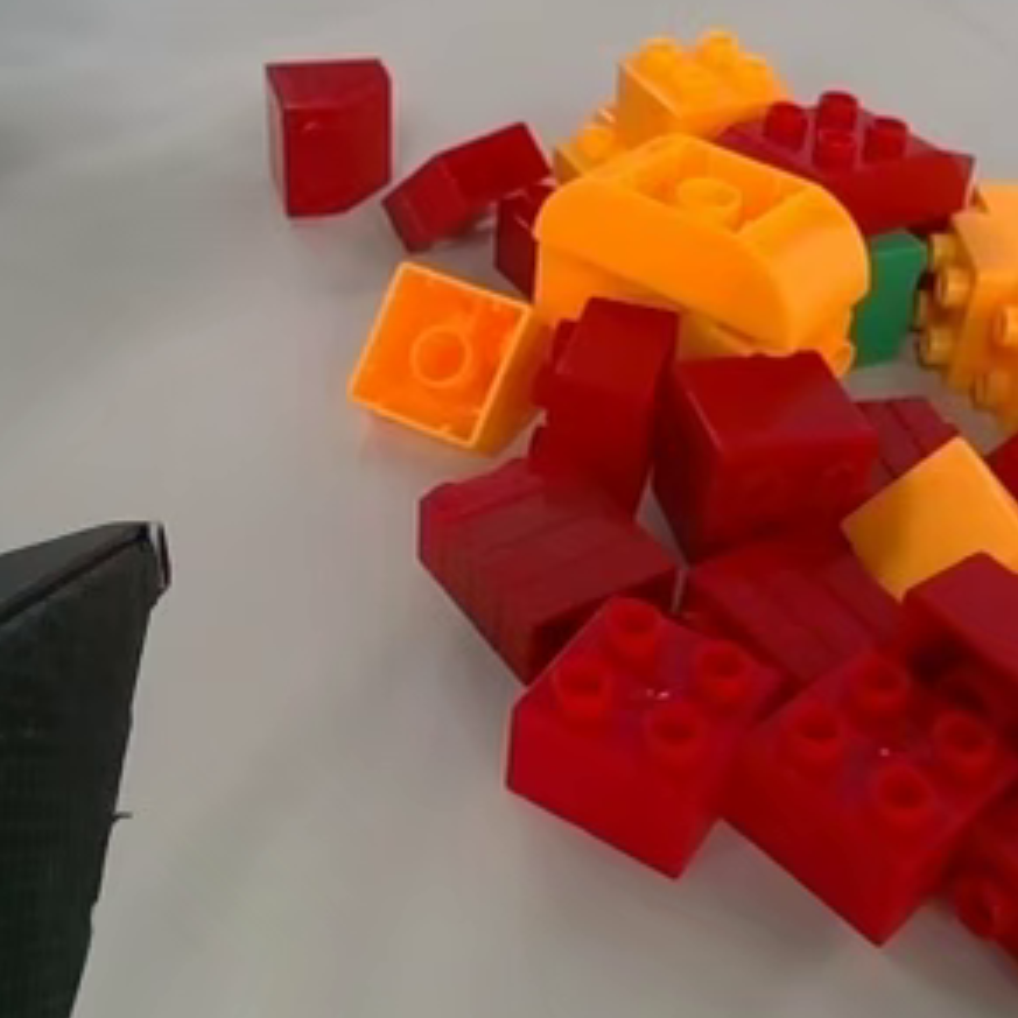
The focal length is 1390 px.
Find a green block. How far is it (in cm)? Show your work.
Position in the image: (897, 257)
Opposite edges: (874, 361), (902, 231)
Apparent span = sqrt((902 - 874)^2 + (361 - 231)^2) = 133 px
Physical span: about 3.0 cm
Depth = focal length * physical span / apparent span = 1390 * 3.0 / 133 = 31.4 cm
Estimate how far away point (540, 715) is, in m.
0.204
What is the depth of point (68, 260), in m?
0.328
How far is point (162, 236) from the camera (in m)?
0.339
